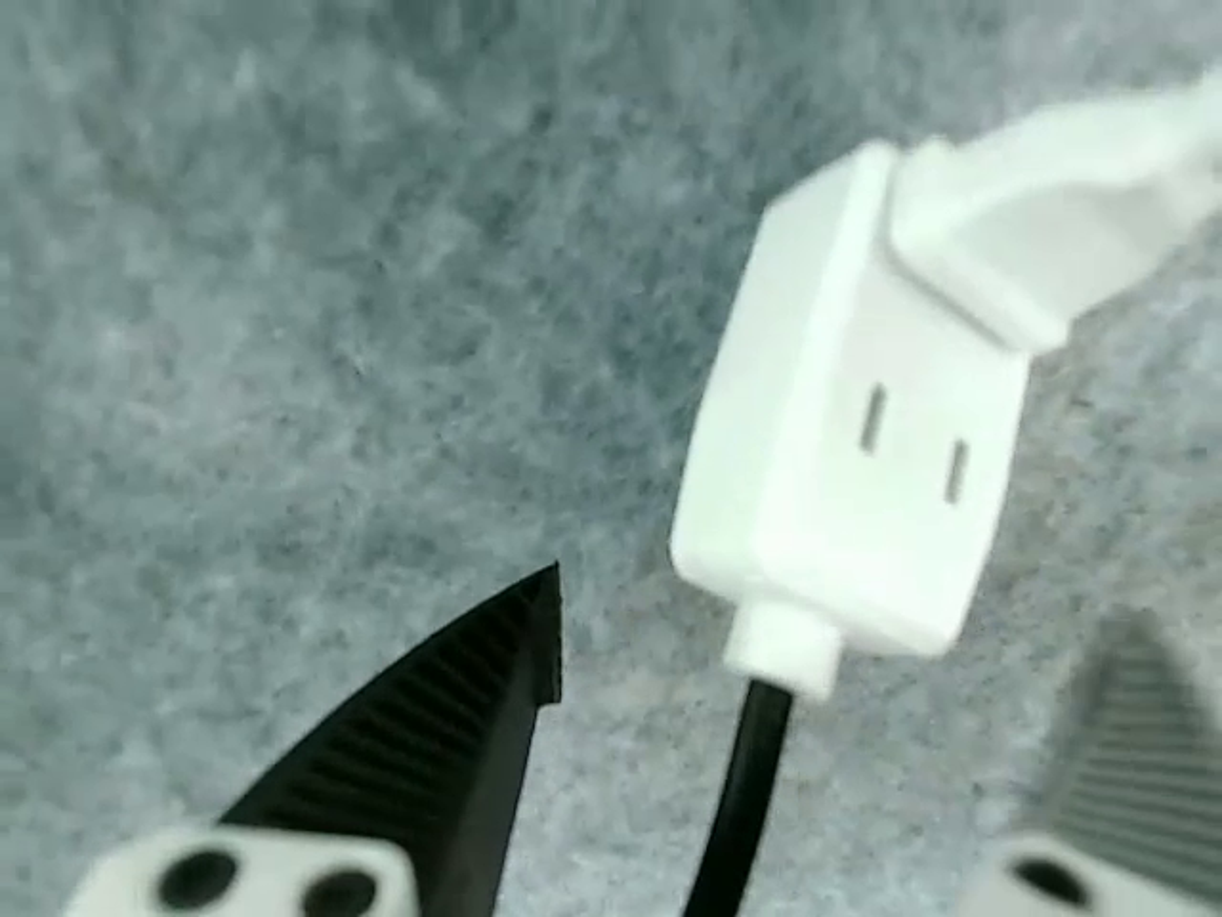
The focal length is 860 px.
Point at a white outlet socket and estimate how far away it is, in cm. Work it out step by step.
Location: (850, 461)
Edge pixels: (711, 376), (1008, 469)
Size in the image = sqrt((1008 - 711)^2 + (469 - 376)^2) = 311 px
Actual size ≈ 3.4 cm
Depth = focal length * actual size / size in the image = 860 * 3.4 / 311 = 9.4 cm
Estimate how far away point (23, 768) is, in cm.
15.1
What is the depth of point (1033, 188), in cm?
7.7
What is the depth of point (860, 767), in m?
0.16
